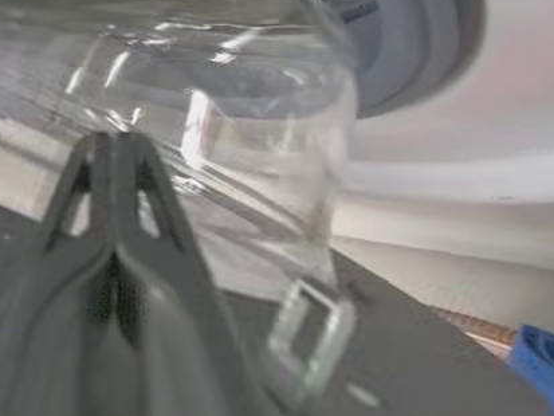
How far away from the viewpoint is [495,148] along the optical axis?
355mm

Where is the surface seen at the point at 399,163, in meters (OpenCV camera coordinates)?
(0.068, -0.028, 0.419)

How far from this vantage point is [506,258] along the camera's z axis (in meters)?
0.557

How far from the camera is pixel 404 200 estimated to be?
461mm

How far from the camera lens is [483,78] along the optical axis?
0.282 metres

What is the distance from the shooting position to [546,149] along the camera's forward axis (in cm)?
33.5

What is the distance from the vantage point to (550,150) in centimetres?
33.4

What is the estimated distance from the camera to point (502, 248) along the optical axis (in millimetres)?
527

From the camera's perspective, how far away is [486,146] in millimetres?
360

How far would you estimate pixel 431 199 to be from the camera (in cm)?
43.4
